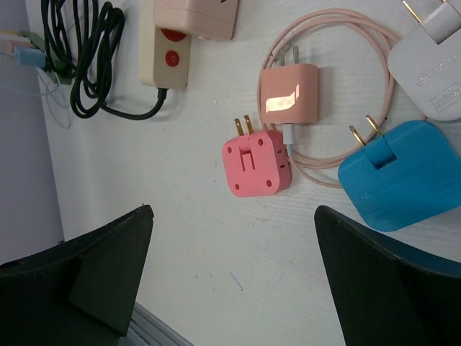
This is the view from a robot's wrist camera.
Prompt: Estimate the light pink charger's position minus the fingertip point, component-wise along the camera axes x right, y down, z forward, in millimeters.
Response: (40, -79, 58)

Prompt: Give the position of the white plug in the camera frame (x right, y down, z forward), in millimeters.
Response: (106, -63, 153)

